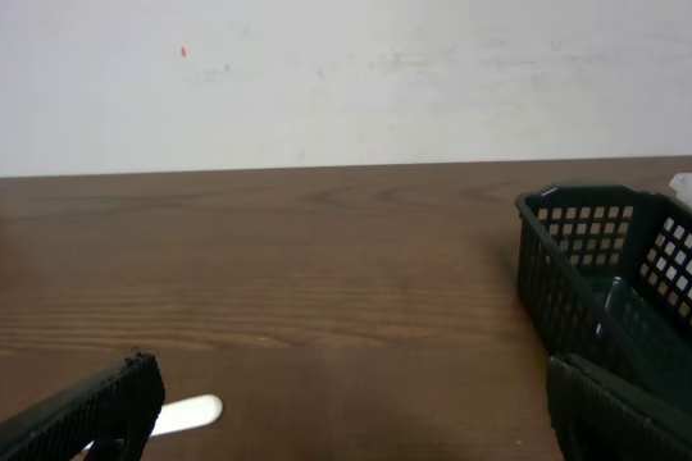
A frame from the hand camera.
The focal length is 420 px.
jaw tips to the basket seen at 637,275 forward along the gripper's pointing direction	23.3 cm
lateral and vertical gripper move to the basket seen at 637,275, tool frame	right: 25.0 cm and down: 12.0 cm
